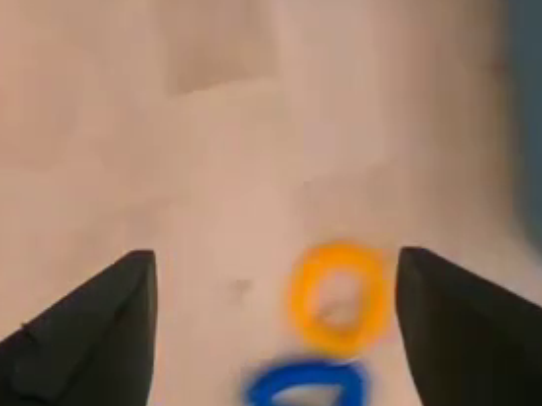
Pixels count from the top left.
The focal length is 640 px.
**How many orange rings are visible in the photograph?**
There is one orange ring visible.

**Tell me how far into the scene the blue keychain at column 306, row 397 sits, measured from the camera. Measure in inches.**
12.1

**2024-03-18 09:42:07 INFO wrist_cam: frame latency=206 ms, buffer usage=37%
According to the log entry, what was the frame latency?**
206 ms

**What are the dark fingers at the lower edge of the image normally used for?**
They are normally used for grasping and holding objects.

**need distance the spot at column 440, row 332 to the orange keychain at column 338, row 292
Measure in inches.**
8.3

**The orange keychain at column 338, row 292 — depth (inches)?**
11.9

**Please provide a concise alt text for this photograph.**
A blurry view of an orange ring and a blue looped object on a pale wood-toned surface, seen between dark gripper fingers.

